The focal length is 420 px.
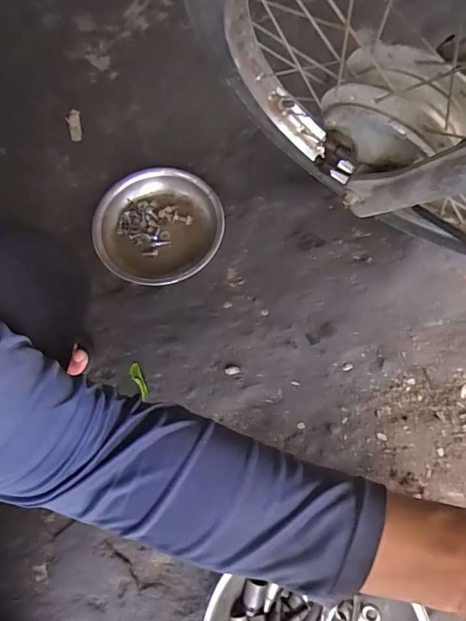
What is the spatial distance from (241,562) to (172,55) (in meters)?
0.874

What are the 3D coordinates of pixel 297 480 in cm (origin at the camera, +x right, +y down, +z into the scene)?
(4.1, 10.8, 26.9)

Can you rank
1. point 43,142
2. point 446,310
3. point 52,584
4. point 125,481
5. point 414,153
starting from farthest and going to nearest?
point 43,142, point 446,310, point 52,584, point 414,153, point 125,481

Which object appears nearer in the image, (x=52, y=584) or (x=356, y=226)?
(x=52, y=584)

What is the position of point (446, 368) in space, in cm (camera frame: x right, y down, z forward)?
(32.9, 8.9, 65.0)

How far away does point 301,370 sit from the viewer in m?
0.659

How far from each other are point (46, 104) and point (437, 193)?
0.837 meters

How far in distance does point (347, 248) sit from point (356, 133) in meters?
0.294

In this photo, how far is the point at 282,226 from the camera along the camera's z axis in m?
0.723

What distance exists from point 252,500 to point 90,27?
946 mm

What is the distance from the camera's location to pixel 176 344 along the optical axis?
26.27 inches

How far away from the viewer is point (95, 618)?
1.843 feet

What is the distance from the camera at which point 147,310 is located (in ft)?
2.247

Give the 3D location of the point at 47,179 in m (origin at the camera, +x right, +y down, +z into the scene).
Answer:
(-0.331, -0.234, 0.753)

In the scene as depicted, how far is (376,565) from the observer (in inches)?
9.77

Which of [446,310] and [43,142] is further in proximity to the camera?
[43,142]

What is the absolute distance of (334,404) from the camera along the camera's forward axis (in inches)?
25.42

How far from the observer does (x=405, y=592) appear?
251mm

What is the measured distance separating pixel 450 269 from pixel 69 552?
0.721 meters

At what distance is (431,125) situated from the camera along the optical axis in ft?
1.252

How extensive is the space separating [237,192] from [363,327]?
326 mm

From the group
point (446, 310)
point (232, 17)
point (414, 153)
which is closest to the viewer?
point (414, 153)
